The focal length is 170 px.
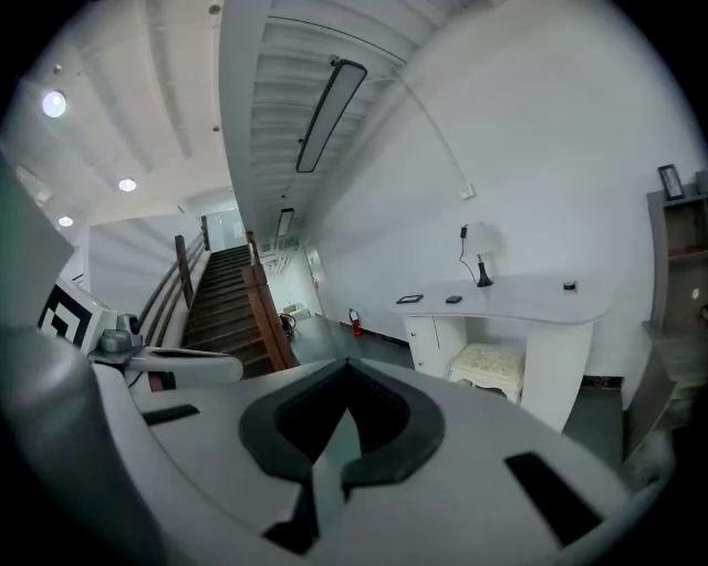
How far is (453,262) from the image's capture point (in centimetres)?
115.4

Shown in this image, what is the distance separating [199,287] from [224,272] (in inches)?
25.69

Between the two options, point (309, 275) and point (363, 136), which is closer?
point (363, 136)

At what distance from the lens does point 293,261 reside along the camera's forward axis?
5075 millimetres

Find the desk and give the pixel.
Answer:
(521, 295)

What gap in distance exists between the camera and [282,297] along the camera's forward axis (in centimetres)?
491.9

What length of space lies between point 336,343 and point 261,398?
2797mm

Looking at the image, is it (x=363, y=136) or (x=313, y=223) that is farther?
(x=313, y=223)

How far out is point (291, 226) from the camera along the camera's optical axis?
3.897 metres

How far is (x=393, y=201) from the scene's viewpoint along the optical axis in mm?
1490

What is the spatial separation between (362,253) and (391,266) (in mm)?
532

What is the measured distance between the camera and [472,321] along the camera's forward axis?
1.105m

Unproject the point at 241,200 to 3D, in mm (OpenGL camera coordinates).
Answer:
(-1582, 1130, -2033)

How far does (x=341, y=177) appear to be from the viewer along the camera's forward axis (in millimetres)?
2099

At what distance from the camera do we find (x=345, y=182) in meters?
2.049

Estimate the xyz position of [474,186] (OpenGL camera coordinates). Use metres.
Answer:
(0.788, 0.598, -0.856)

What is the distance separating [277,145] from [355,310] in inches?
101.19

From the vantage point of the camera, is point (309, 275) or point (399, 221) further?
point (309, 275)
